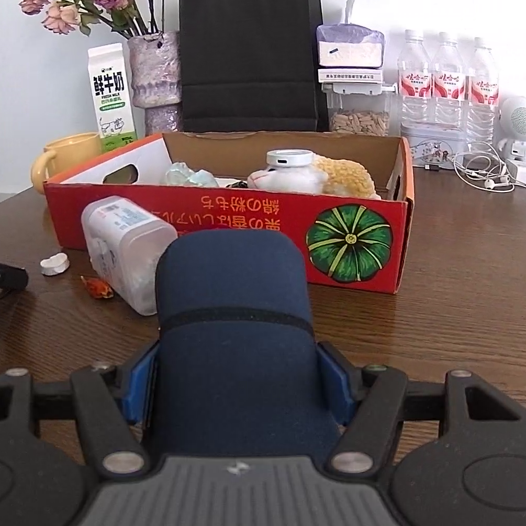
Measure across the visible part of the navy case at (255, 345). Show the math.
Physical span ~ 4.7 cm
Endpoints: (159, 342), (316, 347)
Span in the image = sqrt((316 - 159)**2 + (347 - 342)**2) = 157 px
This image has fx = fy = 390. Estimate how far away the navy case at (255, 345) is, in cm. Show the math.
Distance = focal length * physical span / span in the image = 390 * 4.7 / 157 = 11.7 cm
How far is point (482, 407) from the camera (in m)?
0.072
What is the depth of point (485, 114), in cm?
53.6
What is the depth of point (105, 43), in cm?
79.5
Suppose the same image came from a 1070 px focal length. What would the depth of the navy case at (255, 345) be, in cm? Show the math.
Distance = focal length * physical span / span in the image = 1070 * 4.7 / 157 = 32.0 cm
